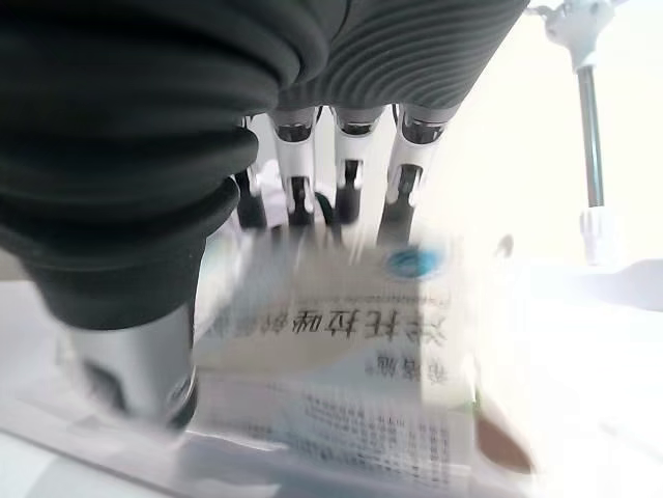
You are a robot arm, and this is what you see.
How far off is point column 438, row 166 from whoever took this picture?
557 millimeters.

